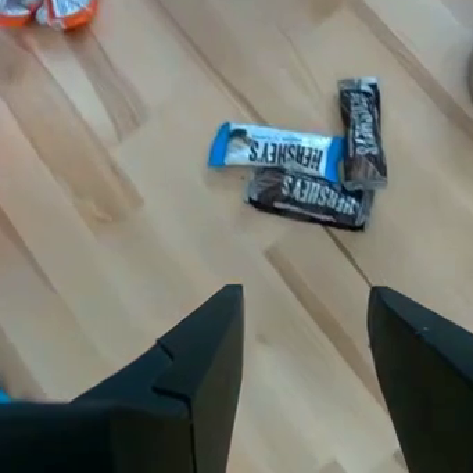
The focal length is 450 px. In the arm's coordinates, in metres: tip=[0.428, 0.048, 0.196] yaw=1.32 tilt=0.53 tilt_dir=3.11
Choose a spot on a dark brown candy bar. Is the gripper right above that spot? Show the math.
Dark brown candy bar: at (297, 196)
Going straight down, the gripper lands at: (328, 309)
Gap right in the image: about -0.019 m
Gap up in the image: about 0.075 m
Image right, in the arm's axes = (cos(yaw), sin(yaw)) = (cos(1.32), sin(1.32)) = (0.248, 0.969)
Image up, in the arm's axes = (-sin(yaw), cos(yaw)) = (-0.969, 0.248)
Move = gap right * image right + gap up * image up = -0.019 * (0.248, 0.969) + 0.075 * (-0.969, 0.248) = (-0.077, 0.000) m
New position = tip + move = (0.428, 0.048) + (-0.077, 0.000) = (0.351, 0.048) m
Distance to move = sqrt((-0.077)^2 + 0.000^2) = 0.077 m
Lined up (within 0.02 m)? 0.077 >= 0.02, so no
